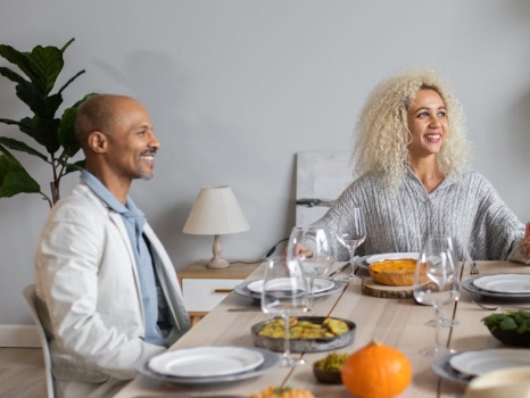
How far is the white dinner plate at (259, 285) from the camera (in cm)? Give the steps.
Edge pixels: (246, 287), (335, 285)
Physical size ≈ 24.1 cm
Size in the image = √((335 − 246)² + (287 − 285)²) = 89 px
Focal length ≈ 1010 px
Depth = focal length × physical size / size in the image = 1010 × 24.1 / 89 = 273.5 cm
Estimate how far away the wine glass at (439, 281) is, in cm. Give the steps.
Edge pixels: (435, 235), (437, 328)
Physical size ≈ 20.1 cm
Size in the image = √((437 − 435)² + (328 − 235)²) = 93 px
Depth = focal length × physical size / size in the image = 1010 × 20.1 / 93 = 218.3 cm
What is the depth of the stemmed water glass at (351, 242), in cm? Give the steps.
Edge pixels: (348, 217), (358, 279)
Physical size ≈ 18.4 cm
Size in the image = √((358 − 348)² + (279 − 217)²) = 63 px
Depth = focal length × physical size / size in the image = 1010 × 18.4 / 63 = 295.0 cm
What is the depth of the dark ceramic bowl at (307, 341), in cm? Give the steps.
Edge pixels: (250, 334), (355, 334)
Physical size ≈ 21.8 cm
Size in the image = 355 − 250 = 105 px
Depth = focal length × physical size / size in the image = 1010 × 21.8 / 105 = 209.7 cm
